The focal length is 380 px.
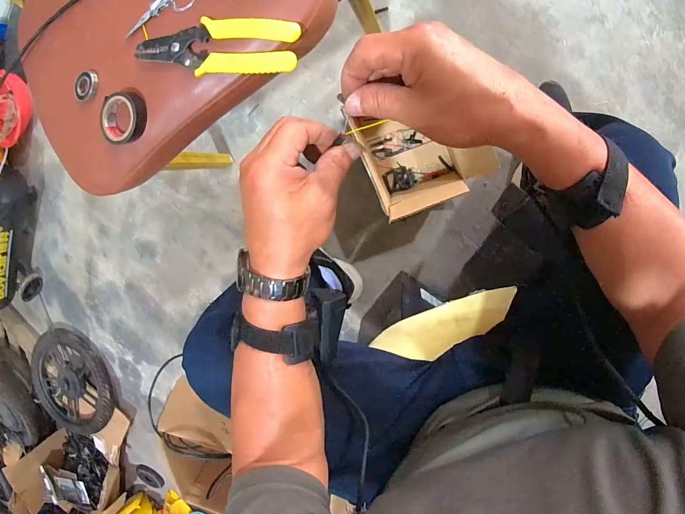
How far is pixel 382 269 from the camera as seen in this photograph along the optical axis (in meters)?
0.837

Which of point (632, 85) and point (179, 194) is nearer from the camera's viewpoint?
point (632, 85)

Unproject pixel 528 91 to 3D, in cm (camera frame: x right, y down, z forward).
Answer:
(11.8, -10.4, 20.6)

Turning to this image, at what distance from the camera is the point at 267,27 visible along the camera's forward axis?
0.272 metres

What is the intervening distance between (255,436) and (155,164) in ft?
0.987

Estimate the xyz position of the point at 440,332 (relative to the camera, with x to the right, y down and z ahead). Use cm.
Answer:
(14.4, 11.5, 55.0)

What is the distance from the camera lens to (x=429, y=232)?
2.562 ft

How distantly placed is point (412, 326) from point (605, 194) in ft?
1.332

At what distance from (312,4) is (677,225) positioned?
344 mm

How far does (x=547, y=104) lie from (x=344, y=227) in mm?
634

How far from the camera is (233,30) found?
275 millimetres

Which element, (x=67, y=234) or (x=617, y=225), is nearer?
(x=617, y=225)

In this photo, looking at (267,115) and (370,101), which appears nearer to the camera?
(370,101)

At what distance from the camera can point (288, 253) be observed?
0.288m

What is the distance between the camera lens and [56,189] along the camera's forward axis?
3.049ft

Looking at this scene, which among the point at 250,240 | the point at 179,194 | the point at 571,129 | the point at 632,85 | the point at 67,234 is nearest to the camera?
the point at 571,129

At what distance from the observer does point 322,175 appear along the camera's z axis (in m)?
0.286

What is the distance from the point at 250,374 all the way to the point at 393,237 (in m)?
0.538

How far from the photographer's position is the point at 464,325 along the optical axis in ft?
1.768

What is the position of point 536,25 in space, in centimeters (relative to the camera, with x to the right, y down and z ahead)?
(39.4, -46.5, 59.8)

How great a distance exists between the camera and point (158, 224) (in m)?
0.903

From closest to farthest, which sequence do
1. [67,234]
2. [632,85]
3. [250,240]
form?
[250,240], [632,85], [67,234]

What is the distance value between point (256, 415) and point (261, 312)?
10.0 centimetres
